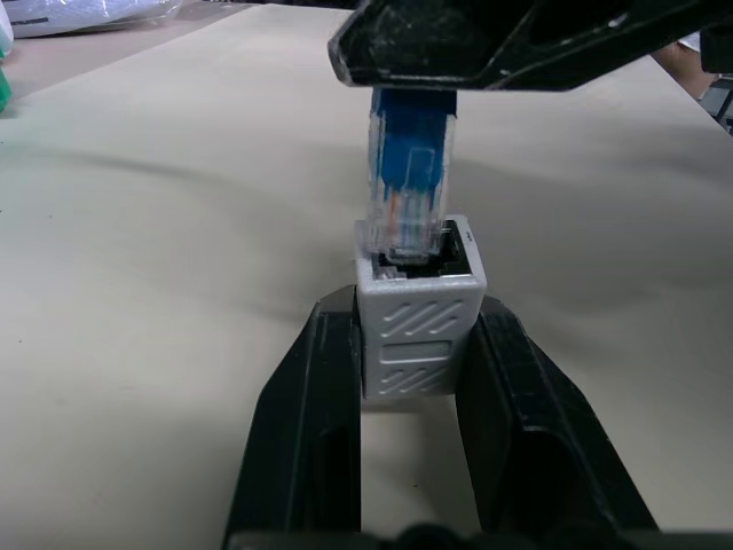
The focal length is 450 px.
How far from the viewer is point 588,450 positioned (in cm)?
5.9

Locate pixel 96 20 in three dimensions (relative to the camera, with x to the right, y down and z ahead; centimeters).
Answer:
(-21.5, -20.2, 35.3)

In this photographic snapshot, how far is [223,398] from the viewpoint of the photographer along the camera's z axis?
0.103 m

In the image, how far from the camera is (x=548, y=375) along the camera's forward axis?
6.8cm

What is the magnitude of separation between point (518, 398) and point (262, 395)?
37 millimetres

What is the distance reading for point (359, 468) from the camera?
64 mm

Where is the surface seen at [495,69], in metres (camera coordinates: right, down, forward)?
(0.016, -0.026, 0.057)

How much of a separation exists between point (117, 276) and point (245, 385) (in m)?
0.063

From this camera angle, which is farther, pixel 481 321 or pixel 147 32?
pixel 147 32

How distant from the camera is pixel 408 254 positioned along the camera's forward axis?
74mm

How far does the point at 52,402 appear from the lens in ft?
0.331

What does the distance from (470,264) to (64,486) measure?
0.290 feet

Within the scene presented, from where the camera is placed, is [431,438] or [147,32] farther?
[147,32]

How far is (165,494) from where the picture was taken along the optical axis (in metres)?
0.086

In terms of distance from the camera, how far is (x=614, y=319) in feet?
0.421

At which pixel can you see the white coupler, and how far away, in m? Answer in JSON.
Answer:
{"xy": [418, 322], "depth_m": 0.077}

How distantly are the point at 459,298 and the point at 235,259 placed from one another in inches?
3.66

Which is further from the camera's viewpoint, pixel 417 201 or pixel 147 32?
pixel 147 32
